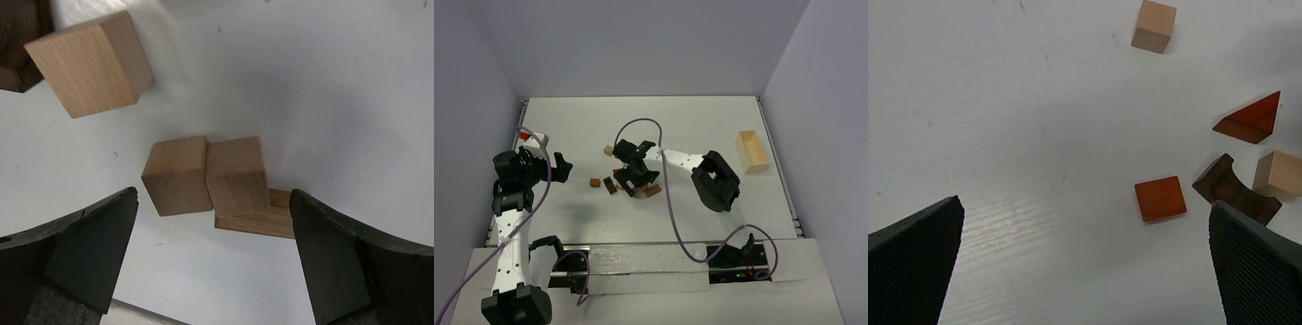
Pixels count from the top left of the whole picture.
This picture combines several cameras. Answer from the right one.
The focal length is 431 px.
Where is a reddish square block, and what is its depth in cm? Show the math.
Position in the image: (1161, 198)
Edge pixels: (1137, 205), (1182, 195)
Size in the image = sqrt((1182 - 1137)**2 + (205 - 195)**2) = 46 px
Physical size ~ 3.7 cm
Distance from the camera = focal length * physical size / size in the image = 431 * 3.7 / 46 = 34.7 cm
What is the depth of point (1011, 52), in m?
0.37
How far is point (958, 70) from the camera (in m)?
0.36
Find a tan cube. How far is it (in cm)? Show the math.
Position in the image: (1281, 173)
Edge pixels: (1274, 197), (1288, 155)
Size in the image = sqrt((1288 - 1274)**2 + (197 - 155)**2) = 44 px
Physical size ~ 3.6 cm
Distance from the camera = focal length * physical size / size in the image = 431 * 3.6 / 44 = 35.3 cm
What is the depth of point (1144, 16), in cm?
36.2
